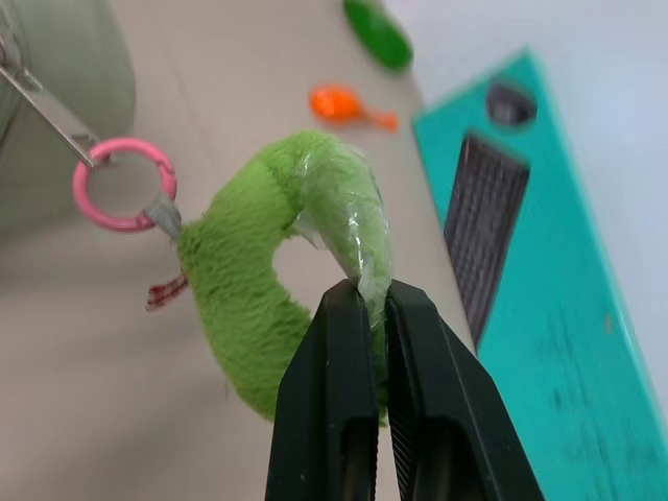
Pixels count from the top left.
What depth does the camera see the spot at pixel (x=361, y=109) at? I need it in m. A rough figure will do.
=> Approx. 0.45m.
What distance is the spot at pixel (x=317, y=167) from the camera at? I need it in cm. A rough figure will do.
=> Approx. 11cm.
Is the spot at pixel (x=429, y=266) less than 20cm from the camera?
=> Nope.
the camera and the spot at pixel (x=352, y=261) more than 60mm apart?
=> Yep.
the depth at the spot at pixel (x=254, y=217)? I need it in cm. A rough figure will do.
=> Approx. 11cm.
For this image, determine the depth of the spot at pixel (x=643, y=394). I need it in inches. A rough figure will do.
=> Approx. 16in.
